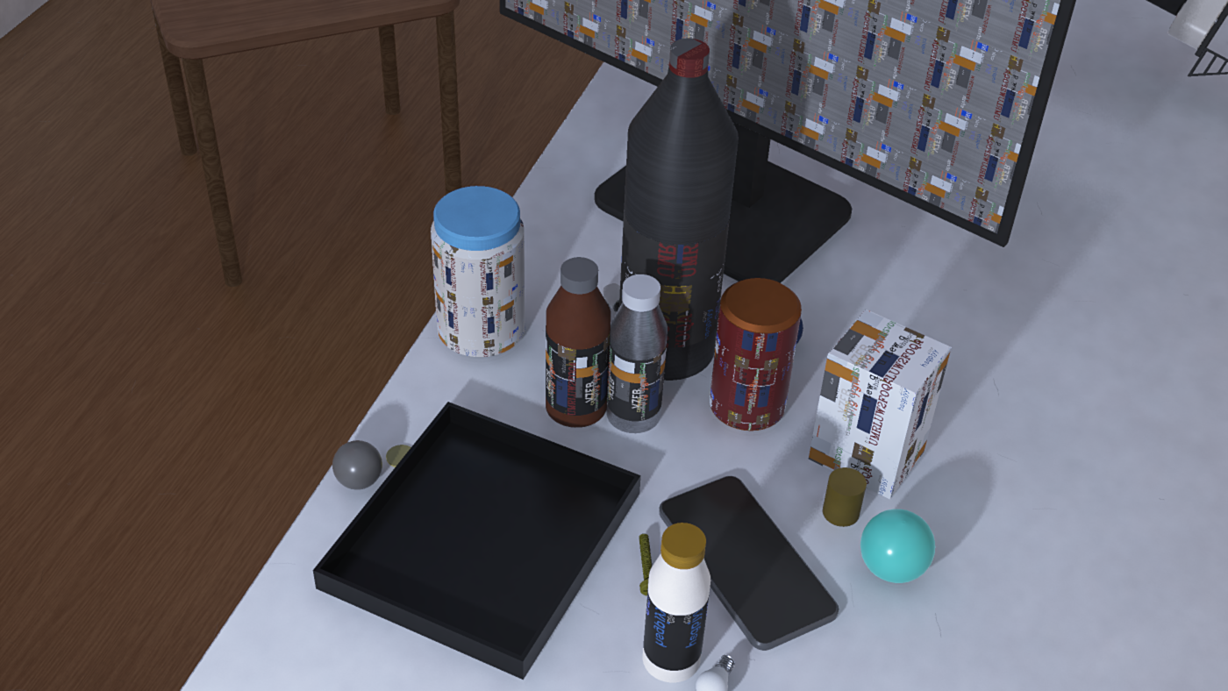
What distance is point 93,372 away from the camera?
89.43 inches

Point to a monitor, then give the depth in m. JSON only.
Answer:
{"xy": [844, 103], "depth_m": 1.314}

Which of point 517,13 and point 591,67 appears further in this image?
point 591,67

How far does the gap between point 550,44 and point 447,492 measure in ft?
6.30

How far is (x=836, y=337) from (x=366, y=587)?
491mm

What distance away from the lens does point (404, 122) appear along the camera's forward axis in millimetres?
2773

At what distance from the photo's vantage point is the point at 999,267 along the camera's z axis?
4.714 ft

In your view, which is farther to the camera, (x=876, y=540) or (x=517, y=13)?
(x=517, y=13)

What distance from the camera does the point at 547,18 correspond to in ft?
4.91

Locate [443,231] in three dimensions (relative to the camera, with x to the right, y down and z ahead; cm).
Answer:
(-14.2, -9.4, 123.5)

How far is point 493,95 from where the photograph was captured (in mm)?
2847

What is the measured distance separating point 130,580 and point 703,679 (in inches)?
46.16

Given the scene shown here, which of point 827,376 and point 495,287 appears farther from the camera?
point 495,287

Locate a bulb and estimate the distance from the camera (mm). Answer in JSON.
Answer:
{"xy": [716, 675], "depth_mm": 1062}

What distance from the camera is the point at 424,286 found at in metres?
2.44

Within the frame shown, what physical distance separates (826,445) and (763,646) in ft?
0.65

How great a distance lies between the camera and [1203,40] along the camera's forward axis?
1.60 m

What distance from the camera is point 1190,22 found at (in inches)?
62.53

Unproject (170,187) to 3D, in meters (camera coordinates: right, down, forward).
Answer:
(-0.777, -0.278, 2.607)
